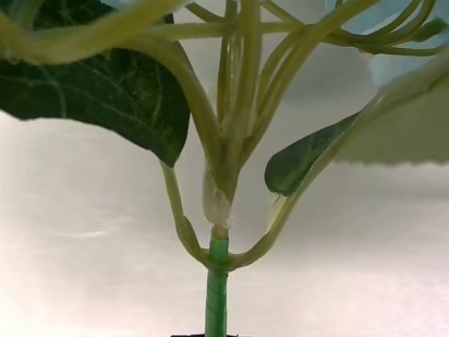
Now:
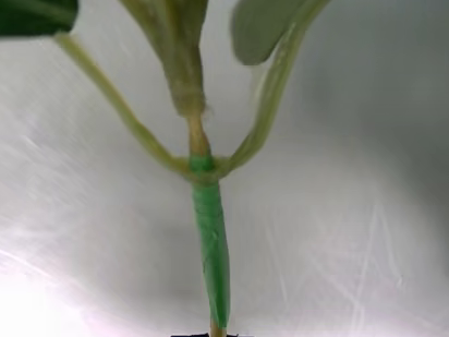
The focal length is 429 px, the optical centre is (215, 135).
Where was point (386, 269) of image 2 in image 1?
out of view
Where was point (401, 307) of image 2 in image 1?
out of view
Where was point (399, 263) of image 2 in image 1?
out of view
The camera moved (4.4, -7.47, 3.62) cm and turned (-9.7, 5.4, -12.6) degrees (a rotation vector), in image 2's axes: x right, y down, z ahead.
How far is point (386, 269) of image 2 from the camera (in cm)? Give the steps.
In image 1: out of view, so can't triangulate
Depth by eye ≈ 12.2 cm
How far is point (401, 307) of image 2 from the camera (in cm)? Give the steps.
In image 1: out of view, so can't triangulate
Depth by eye ≈ 12.6 cm
